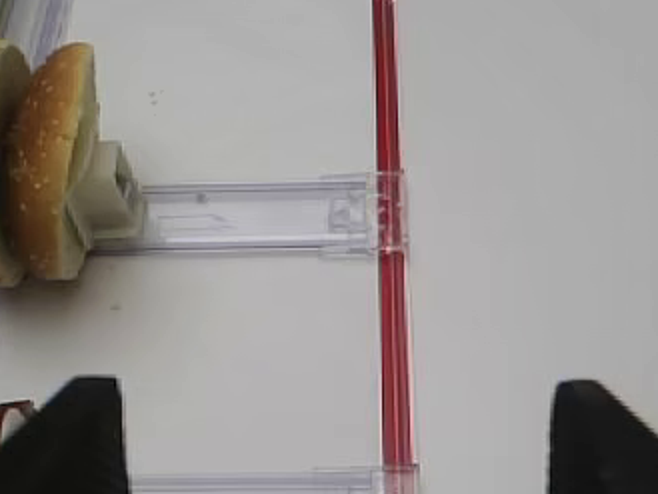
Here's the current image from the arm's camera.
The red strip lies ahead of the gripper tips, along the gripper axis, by 24.0 centimeters.
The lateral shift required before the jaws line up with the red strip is 2.4 centimeters right.
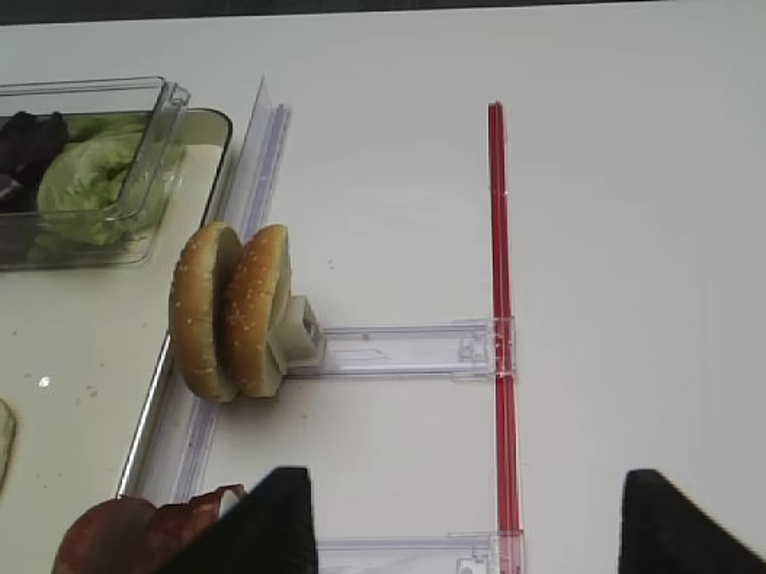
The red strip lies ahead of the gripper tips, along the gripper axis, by 20.8 centimeters.
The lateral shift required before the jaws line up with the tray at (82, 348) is 22.4 centimeters left.
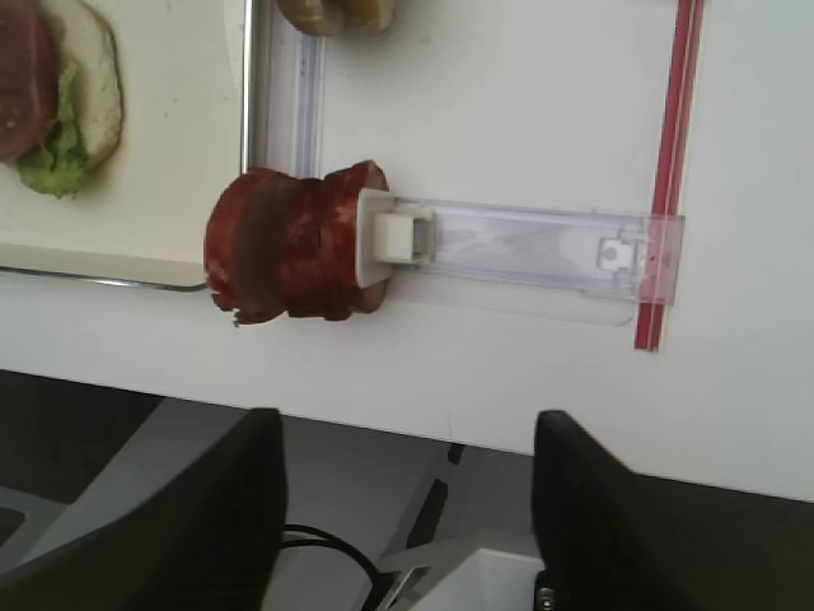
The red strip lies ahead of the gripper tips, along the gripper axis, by 16.3 centimeters.
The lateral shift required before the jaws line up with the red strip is 11.2 centimeters right.
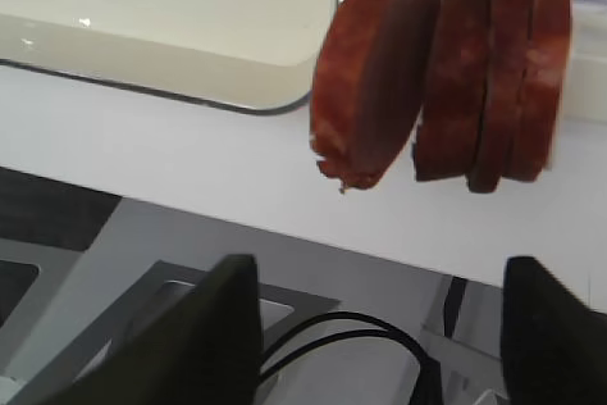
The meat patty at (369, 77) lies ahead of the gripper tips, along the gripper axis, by 5.1 centimeters.
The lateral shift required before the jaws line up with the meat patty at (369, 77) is 0.3 centimeters left.
